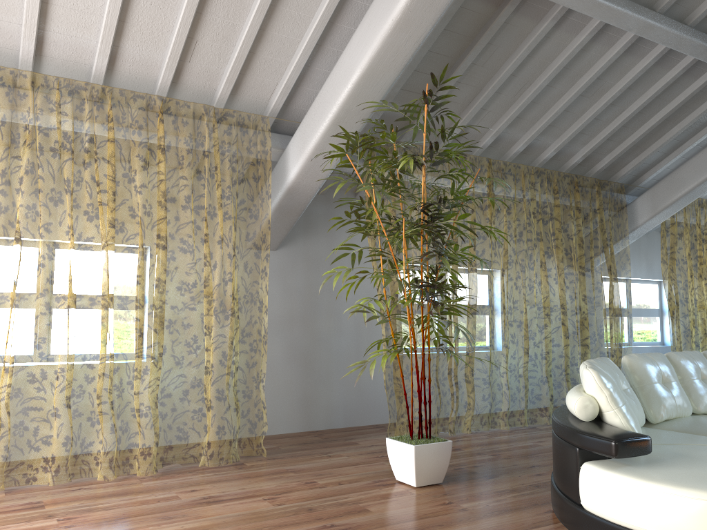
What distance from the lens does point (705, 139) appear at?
6.79m

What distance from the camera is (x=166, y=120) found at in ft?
35.4

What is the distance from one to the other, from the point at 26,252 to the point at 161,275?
6120 millimetres

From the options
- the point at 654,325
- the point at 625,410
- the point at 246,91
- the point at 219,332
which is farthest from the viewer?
the point at 219,332

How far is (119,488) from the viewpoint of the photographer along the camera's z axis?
3.67 meters

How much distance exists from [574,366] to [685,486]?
336 inches

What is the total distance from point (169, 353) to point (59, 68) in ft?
23.0

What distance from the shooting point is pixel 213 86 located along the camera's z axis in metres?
4.49

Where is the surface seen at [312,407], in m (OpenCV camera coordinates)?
(-0.38, 1.32, 5.66)

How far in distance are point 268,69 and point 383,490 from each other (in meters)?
3.00

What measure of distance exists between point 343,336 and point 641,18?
362 centimetres

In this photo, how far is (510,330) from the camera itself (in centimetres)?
967

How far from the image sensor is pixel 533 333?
10.1 meters

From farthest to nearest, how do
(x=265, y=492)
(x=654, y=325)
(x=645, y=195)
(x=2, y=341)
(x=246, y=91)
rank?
(x=2, y=341), (x=654, y=325), (x=645, y=195), (x=246, y=91), (x=265, y=492)

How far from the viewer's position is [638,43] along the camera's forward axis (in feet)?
16.9

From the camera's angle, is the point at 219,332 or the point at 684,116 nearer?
the point at 684,116

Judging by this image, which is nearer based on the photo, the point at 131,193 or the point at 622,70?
the point at 622,70

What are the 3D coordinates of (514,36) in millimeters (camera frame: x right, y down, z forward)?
(1247, -1777, 4755)

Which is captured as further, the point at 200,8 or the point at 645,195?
the point at 645,195

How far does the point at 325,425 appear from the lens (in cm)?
572

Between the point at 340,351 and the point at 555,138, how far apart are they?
9.82ft

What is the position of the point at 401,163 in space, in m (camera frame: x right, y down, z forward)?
(0.29, -0.61, 3.67)

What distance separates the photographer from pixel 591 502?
105 inches
